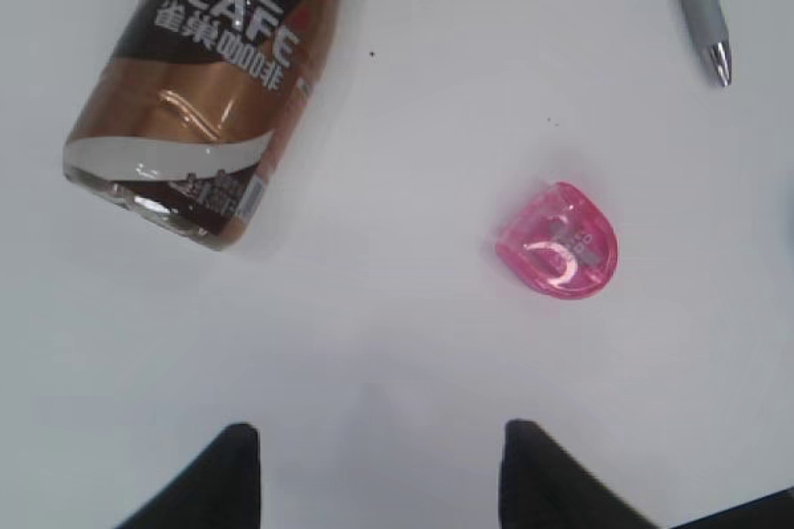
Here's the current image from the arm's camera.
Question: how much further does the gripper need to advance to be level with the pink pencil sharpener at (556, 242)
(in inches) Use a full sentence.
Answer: Along the gripper's pointing direction, the pink pencil sharpener at (556, 242) lies ahead of the fingertips by 5.2 inches.

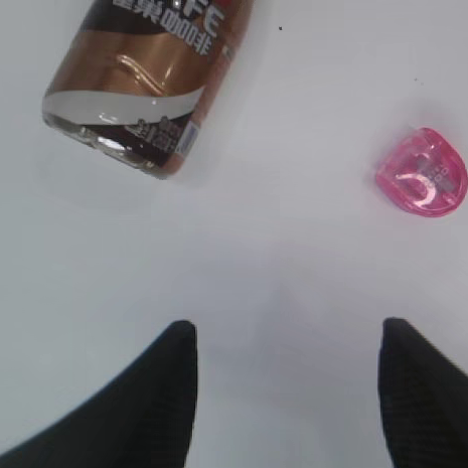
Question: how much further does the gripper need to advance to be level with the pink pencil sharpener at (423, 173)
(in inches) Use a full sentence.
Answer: Along the gripper's pointing direction, the pink pencil sharpener at (423, 173) lies ahead of the fingertips by 5.2 inches.

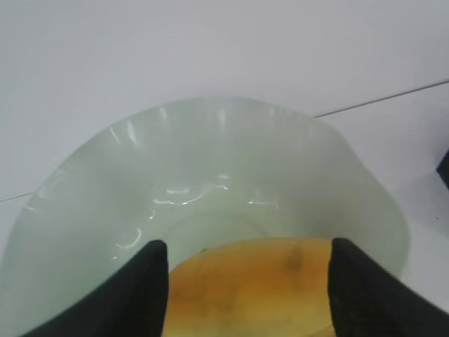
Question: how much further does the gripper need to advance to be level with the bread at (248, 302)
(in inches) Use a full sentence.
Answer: Along the gripper's pointing direction, the bread at (248, 302) lies ahead of the fingertips by 1.3 inches.

